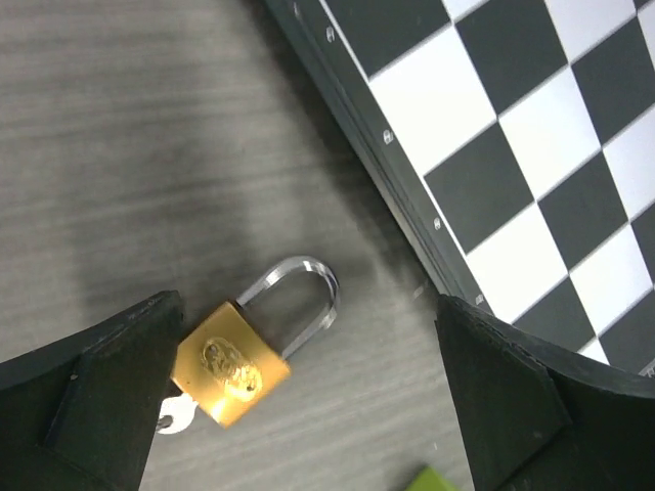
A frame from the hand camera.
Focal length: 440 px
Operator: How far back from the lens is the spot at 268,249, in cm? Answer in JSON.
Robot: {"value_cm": 15.9}
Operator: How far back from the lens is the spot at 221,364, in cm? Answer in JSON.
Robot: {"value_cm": 14.6}
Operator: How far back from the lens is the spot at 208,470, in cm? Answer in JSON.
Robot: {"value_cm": 16.5}
